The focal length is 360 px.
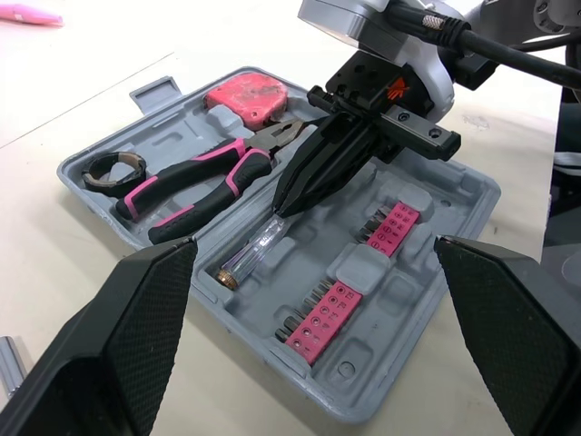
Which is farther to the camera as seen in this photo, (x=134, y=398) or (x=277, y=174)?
(x=277, y=174)

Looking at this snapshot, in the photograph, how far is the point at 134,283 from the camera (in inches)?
2.68

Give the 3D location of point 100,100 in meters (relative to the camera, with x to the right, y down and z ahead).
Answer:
(-0.185, -0.117, 0.349)

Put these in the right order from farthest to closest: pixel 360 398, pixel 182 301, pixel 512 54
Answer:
1. pixel 360 398
2. pixel 512 54
3. pixel 182 301

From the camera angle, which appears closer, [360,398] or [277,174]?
[360,398]

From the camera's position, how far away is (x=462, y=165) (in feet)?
0.862

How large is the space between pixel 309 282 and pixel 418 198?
98 mm

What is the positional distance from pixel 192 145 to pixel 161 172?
0.153ft

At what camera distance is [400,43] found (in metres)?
0.169

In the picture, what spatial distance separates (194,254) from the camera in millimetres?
101

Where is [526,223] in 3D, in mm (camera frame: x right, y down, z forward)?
(167, 3, 247)

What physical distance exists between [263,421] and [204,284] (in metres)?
0.074

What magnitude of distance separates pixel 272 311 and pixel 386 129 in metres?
0.119

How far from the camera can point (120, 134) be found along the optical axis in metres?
0.277

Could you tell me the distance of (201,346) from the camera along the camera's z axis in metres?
0.193

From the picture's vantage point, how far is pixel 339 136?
215mm

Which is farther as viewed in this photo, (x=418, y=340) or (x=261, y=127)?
(x=261, y=127)

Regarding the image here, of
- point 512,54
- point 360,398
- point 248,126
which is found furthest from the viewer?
point 248,126

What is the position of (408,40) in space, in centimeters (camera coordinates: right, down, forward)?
(5.9, -8.7, 17.2)

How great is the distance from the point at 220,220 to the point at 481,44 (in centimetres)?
16.2

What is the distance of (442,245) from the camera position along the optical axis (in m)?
0.101

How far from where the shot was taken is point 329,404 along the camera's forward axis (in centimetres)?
15.7

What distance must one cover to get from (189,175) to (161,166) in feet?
0.098
